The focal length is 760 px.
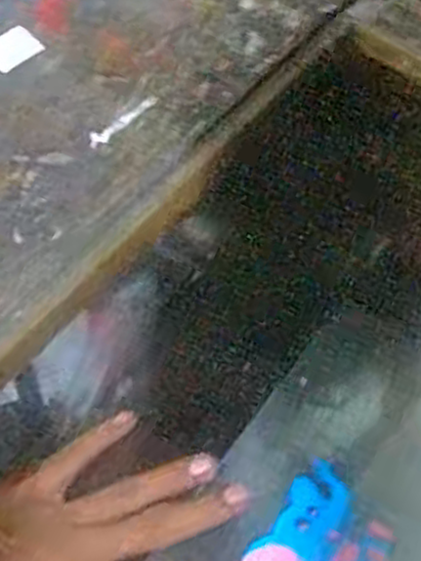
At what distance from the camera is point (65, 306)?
52.1 cm

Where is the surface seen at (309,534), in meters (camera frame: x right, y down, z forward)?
(0.054, 0.134, 0.433)

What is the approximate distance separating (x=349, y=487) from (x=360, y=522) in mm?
18

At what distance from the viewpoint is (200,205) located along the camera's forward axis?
0.544m

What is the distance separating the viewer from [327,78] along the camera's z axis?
577 millimetres

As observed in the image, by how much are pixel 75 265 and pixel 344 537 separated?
0.785ft

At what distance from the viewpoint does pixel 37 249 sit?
528mm

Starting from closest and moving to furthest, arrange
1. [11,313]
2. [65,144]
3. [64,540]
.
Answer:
[64,540], [11,313], [65,144]

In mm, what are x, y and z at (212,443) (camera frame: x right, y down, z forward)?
(2, 90, 452)

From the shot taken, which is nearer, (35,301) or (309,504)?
(309,504)

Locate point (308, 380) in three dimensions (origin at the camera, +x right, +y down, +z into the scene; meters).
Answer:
(0.060, 0.059, 0.471)

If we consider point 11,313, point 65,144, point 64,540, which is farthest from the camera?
point 65,144

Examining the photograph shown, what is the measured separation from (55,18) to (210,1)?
0.434 ft

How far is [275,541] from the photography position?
1.421ft

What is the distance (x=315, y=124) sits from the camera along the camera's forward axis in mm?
561

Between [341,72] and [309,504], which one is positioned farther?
[341,72]

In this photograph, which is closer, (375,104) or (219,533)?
(219,533)

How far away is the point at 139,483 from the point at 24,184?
230mm

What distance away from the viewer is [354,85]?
0.574 m

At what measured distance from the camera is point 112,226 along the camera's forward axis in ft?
1.750

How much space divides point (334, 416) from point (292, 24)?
323mm

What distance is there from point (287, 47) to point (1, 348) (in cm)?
31.3

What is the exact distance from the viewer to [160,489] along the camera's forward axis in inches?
17.43
